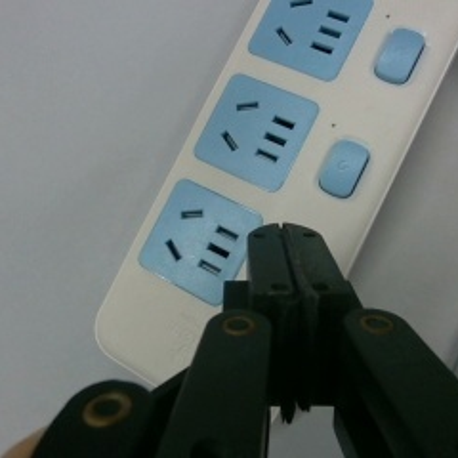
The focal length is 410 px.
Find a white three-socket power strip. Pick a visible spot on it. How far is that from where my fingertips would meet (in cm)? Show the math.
Where the fingertips would meet: pixel (285, 252), depth: about 11.2 cm
White three-socket power strip: pixel (306, 128), depth: about 13.9 cm
Forward = object depth - fingertip depth = 13.9 - 11.2 = 2.7 cm
Right of the fingertips: about 0.9 cm
Down from the fingertips: about -4.0 cm
Distance = sqrt(forward^2 + right^2 + down^2) = sqrt(2.7^2 + 0.9^2 + (-4.0)^2) = 4.9 cm
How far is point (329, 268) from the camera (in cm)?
8.7
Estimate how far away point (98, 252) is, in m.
0.18
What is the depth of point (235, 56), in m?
0.15
